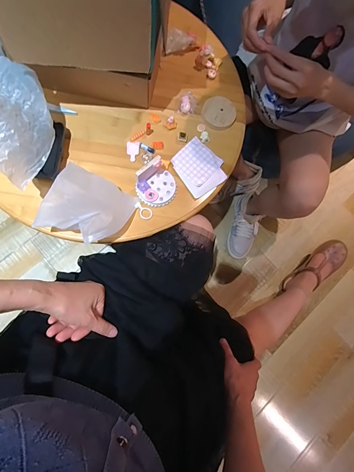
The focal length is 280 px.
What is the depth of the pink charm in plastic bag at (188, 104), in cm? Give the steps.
Opposite edges: (188, 91), (188, 114)
Real size ≈ 4.7 cm
Apparent size = 114 − 91 = 23 px
Depth = focal length × real size / apparent size = 280 × 4.7 / 23 = 57.2 cm
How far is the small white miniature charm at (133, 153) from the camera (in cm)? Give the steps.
Opposite edges: (133, 142), (133, 162)
Real size ≈ 3.9 cm
Apparent size = 162 − 142 = 20 px
Depth = focal length × real size / apparent size = 280 × 3.9 / 20 = 54.6 cm
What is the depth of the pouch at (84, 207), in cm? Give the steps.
Opposite edges: (58, 174), (149, 218)
Real size ≈ 17.8 cm
Apparent size = √((149 − 58)² + (218 − 174)²) = 101 px
Depth = focal length × real size / apparent size = 280 × 17.8 / 101 = 49.3 cm
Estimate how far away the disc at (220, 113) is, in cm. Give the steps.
Opposite edges: (201, 113), (236, 113)
Real size ≈ 7.4 cm
Apparent size = 236 − 201 = 35 px
Depth = focal length × real size / apparent size = 280 × 7.4 / 35 = 59.2 cm
